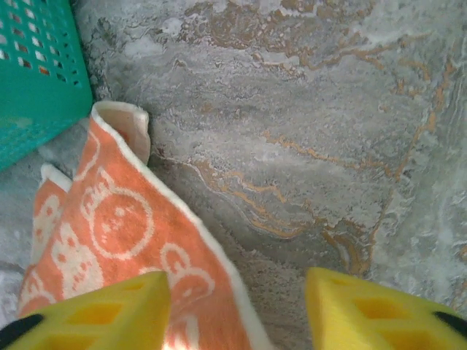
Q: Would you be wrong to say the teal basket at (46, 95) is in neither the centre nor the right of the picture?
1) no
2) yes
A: 1)
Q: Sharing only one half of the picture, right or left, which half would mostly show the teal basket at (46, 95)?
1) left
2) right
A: 1)
